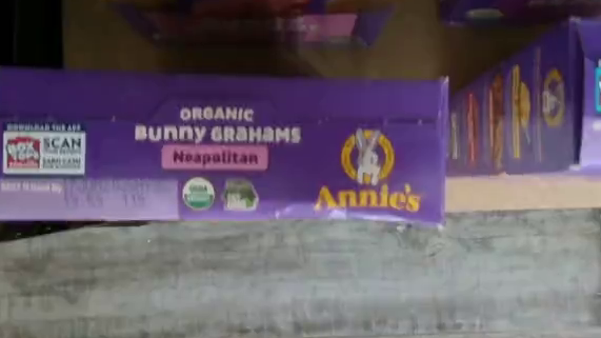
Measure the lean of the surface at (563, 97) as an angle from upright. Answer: Roughly 0°.
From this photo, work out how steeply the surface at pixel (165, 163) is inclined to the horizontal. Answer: Roughly 3°.
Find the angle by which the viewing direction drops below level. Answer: Roughly 86°.
